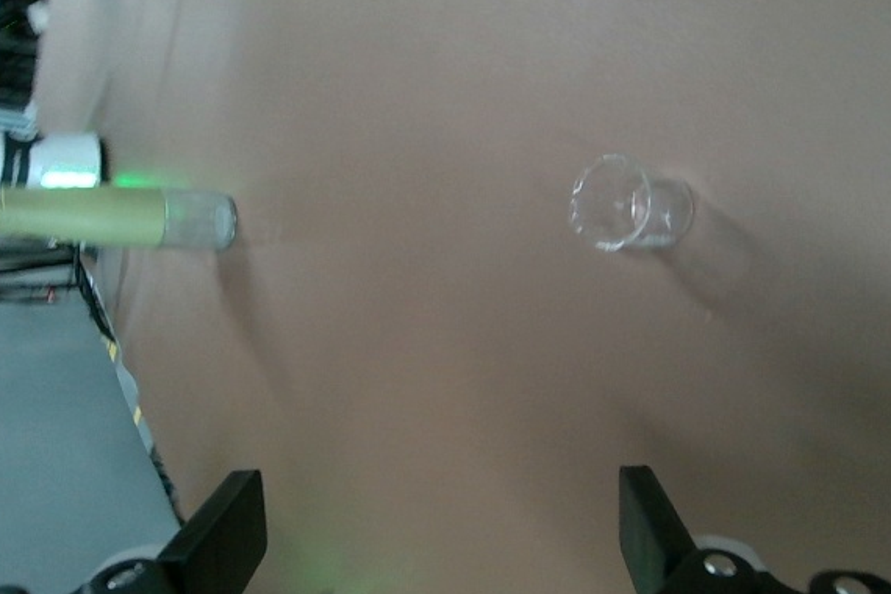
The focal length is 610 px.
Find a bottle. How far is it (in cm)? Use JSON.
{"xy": [113, 216], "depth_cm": 65.3}
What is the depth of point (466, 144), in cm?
48.4
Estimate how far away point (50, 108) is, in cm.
144.0
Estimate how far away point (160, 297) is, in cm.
92.5
